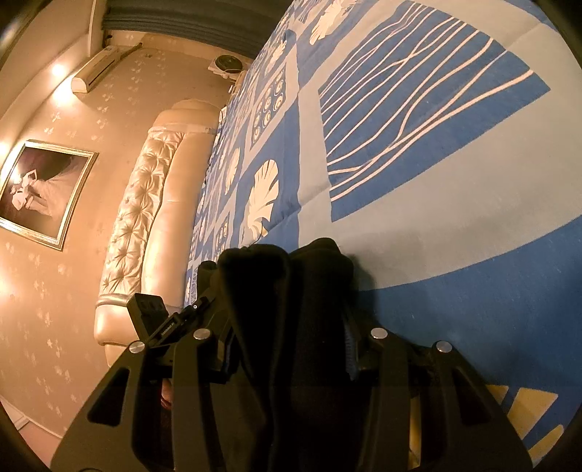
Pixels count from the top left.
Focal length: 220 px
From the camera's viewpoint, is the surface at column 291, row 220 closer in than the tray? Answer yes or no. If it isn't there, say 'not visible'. not visible
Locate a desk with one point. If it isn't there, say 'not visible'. not visible
